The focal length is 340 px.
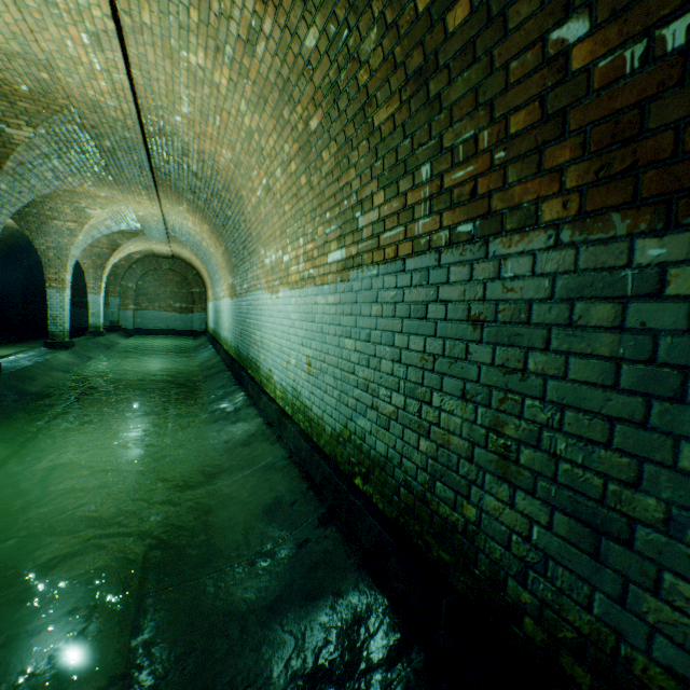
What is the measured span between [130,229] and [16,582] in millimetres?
13206

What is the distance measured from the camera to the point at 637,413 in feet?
3.32

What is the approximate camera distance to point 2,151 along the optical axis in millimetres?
5559

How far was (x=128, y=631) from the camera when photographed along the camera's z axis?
2115mm

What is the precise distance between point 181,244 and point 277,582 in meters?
15.6

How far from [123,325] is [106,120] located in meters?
17.2

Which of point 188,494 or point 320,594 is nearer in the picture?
point 320,594

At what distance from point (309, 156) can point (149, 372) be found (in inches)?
365

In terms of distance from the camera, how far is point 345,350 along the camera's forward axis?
285 centimetres

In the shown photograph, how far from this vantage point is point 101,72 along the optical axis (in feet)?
13.6

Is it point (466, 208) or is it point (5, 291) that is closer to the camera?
point (466, 208)

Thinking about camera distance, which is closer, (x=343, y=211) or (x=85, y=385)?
(x=343, y=211)

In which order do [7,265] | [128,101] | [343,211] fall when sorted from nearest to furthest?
1. [343,211]
2. [128,101]
3. [7,265]

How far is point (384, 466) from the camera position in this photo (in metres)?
2.29

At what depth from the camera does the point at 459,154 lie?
5.32 ft

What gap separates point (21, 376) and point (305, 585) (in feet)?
26.5

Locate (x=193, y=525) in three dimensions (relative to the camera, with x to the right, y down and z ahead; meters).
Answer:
(-1.29, 1.54, 2.95)

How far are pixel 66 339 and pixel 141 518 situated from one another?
10.4 metres

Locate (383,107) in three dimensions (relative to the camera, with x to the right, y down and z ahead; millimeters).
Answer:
(233, -1449, 2104)

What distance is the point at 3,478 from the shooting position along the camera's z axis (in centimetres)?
381

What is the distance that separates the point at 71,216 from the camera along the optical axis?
9.87 meters

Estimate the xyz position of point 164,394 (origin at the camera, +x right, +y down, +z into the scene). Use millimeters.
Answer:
(-4104, 1115, 7840)

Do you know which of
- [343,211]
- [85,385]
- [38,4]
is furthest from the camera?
[85,385]
